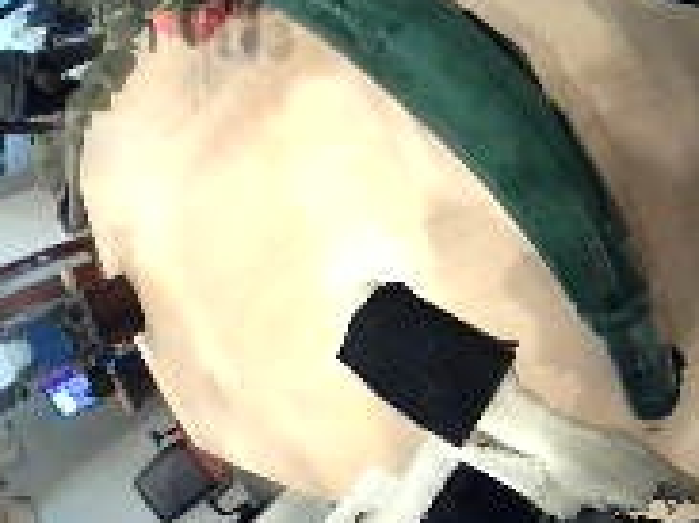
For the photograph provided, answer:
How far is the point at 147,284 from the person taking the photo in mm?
385

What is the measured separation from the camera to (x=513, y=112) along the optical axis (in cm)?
6.0

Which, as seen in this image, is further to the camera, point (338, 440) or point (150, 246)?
point (150, 246)

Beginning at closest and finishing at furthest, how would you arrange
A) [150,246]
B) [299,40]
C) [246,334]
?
[299,40] < [246,334] < [150,246]

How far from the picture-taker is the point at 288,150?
163mm

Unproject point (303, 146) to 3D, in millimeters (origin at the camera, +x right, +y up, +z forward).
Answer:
(-26, 65, 157)

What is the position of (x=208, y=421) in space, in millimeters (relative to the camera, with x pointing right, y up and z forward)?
(-251, -275, 428)

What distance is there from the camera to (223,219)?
21.9cm

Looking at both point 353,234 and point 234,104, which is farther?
point 234,104

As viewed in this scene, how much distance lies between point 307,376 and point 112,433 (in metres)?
3.007

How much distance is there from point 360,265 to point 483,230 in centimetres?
6.7

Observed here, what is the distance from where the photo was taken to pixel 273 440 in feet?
0.967

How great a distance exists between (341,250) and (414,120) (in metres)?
0.077

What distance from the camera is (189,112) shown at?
8.28 inches

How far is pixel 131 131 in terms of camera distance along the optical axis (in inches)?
11.50

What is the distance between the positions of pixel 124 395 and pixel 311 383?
1361 millimetres

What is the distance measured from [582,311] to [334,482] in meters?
0.295

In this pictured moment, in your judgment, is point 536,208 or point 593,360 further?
point 593,360

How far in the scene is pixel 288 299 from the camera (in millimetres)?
199

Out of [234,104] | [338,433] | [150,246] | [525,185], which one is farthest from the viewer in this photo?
[150,246]

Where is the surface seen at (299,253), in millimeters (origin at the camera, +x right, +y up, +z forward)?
(-31, 5, 180)

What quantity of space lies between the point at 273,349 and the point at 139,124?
11.83 inches

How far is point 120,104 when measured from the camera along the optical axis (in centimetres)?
30.3
